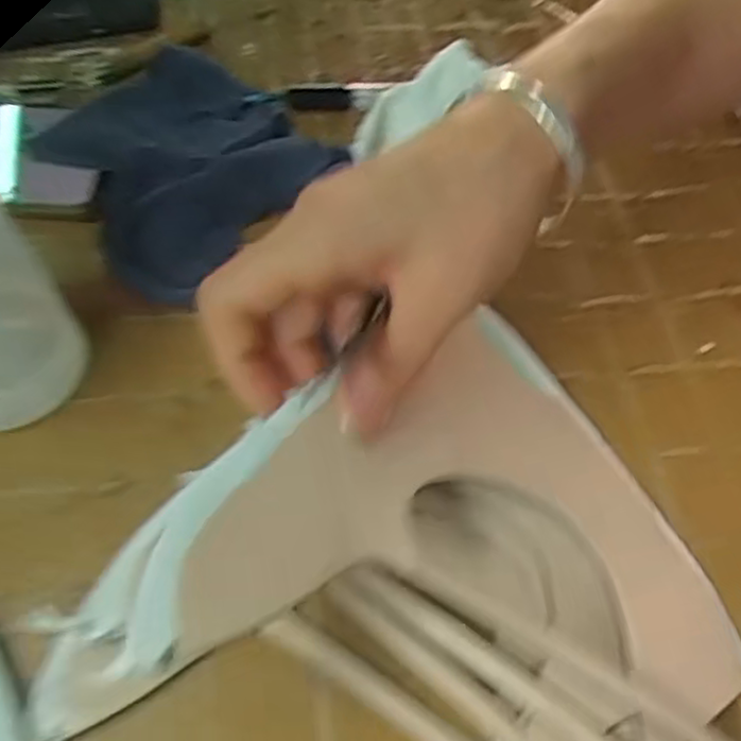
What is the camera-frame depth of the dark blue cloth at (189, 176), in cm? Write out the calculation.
Edge pixels: (109, 266), (283, 109)
Actual span across the view ≈ 11.9 cm
Apparent span = √((283 − 109)² + (266 − 109)²) = 234 px
Focal length ≈ 750 px
Distance from the camera = focal length × actual span ÷ apparent span = 750 × 11.9 ÷ 234 = 38.1 cm
